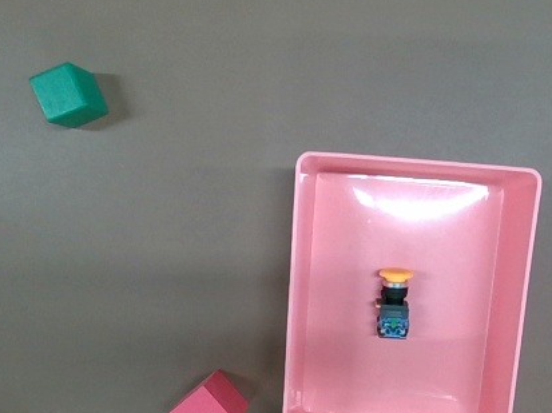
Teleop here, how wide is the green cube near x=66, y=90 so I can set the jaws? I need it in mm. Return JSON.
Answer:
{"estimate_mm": 64}
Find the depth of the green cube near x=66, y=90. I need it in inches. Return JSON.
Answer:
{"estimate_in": 21.4}
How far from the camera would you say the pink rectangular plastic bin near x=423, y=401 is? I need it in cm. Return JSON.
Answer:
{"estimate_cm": 64.0}
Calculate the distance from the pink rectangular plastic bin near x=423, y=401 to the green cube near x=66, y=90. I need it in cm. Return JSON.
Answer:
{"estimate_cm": 53.5}
